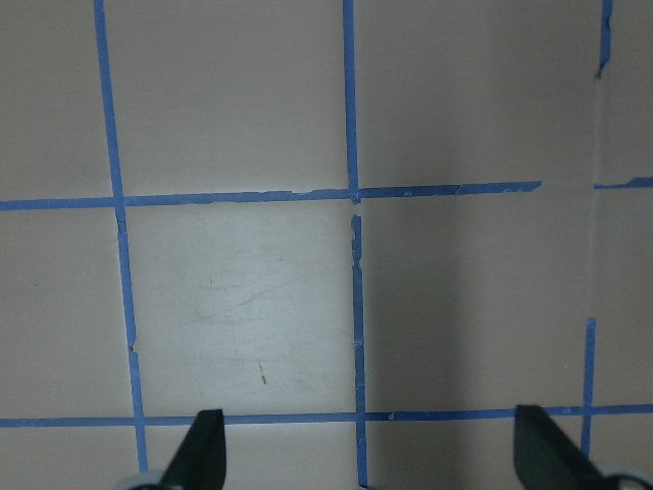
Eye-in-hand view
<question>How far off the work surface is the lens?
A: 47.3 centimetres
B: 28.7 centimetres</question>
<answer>A: 47.3 centimetres</answer>
